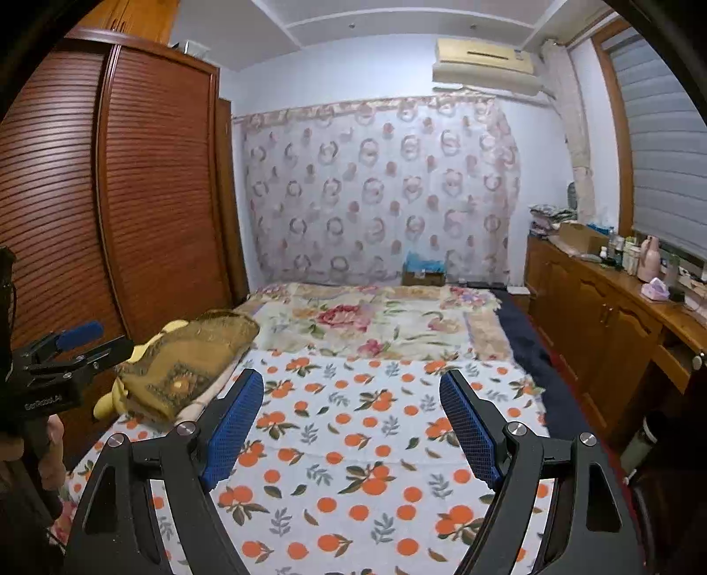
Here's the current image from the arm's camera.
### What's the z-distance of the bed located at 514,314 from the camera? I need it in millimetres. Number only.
1123

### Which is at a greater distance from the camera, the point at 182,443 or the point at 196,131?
point at 196,131

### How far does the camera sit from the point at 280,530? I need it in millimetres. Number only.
202

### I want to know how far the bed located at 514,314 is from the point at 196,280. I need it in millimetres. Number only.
1506

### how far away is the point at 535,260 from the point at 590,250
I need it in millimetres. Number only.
593

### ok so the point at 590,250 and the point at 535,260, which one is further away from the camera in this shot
point at 535,260

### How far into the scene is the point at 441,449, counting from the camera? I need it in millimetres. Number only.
295

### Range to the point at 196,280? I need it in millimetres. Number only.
1213

